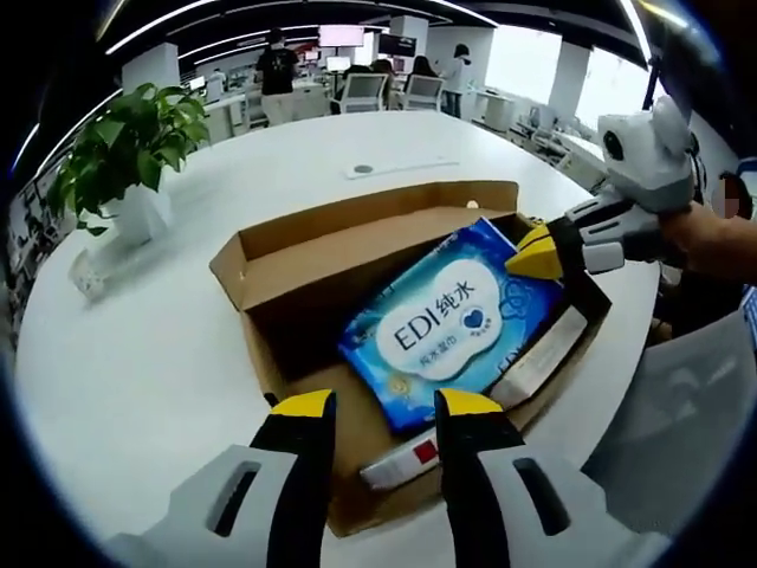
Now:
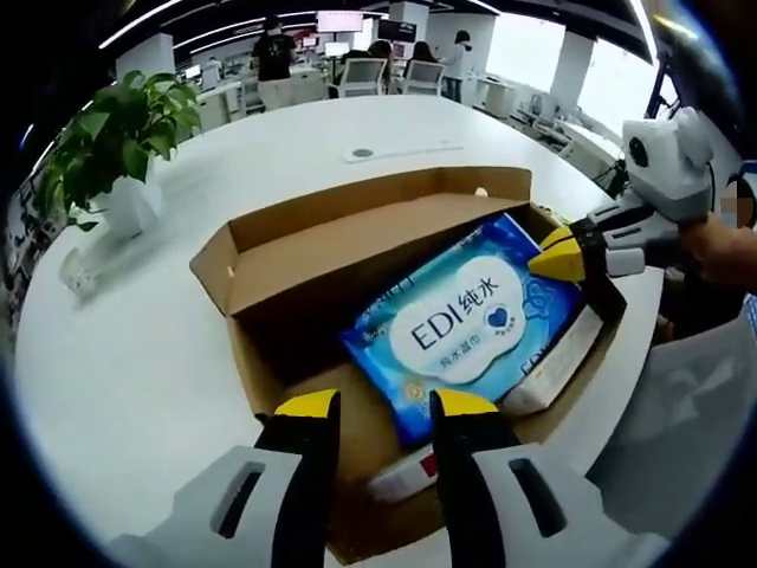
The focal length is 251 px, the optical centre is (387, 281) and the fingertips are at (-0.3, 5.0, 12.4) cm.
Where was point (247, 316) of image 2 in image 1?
[258, 313]
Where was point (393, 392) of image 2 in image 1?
[379, 387]
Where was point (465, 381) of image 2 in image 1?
[443, 378]
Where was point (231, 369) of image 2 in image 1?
[242, 362]
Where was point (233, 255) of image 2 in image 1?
[243, 262]
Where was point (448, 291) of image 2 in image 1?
[427, 296]
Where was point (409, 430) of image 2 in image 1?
[396, 420]
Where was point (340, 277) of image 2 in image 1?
[336, 283]
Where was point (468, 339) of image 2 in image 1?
[445, 339]
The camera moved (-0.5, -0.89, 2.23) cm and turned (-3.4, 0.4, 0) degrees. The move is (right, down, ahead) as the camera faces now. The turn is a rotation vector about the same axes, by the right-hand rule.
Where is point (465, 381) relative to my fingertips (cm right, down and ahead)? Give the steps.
Same point in image 1: (443, 378)
Lens distortion: too large to triangulate
Estimated depth ≈ 15.0 cm
Right of the camera ≈ 5.1 cm
Down from the camera ≈ 6.6 cm
Offset = (right, down, depth) - fingertips = (5.1, 6.6, 15.0) - (-0.3, 5.0, 12.4) = (5.4, 1.6, 2.6) cm
Between the fingers? no
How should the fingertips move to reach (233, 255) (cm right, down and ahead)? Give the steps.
Same point in image 1: (243, 262)
Lens distortion: too large to triangulate
Estimated depth ≈ 21.6 cm
Right of the camera ≈ -15.4 cm
Down from the camera ≈ -2.6 cm
Offset = (right, down, depth) - fingertips = (-15.4, -2.6, 21.6) - (-0.3, 5.0, 12.4) = (-15.1, -7.6, 9.2) cm
Between the fingers? no
